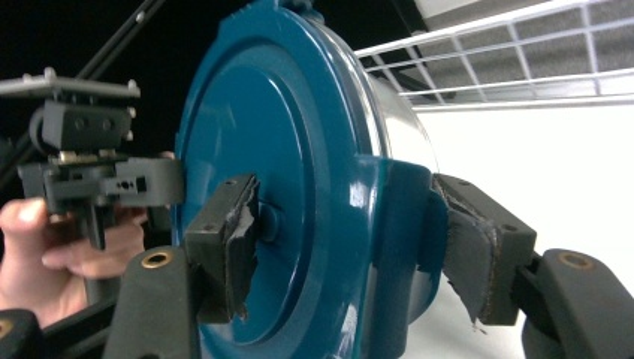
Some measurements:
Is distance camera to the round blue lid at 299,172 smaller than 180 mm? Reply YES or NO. YES
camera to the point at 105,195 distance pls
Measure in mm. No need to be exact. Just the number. 173
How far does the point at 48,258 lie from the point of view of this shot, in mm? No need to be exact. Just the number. 201
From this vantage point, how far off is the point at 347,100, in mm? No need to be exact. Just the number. 74
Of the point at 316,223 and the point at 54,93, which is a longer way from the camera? point at 54,93
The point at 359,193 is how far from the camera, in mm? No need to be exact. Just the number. 67
